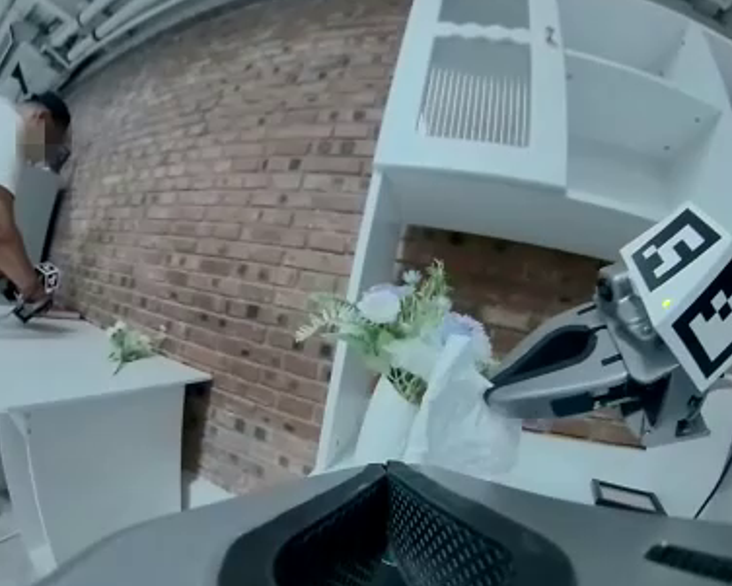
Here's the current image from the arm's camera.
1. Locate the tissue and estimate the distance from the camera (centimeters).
(458, 415), 18.6cm
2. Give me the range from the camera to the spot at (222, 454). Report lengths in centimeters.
around 80.5cm
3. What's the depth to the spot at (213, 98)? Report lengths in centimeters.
around 100.9cm
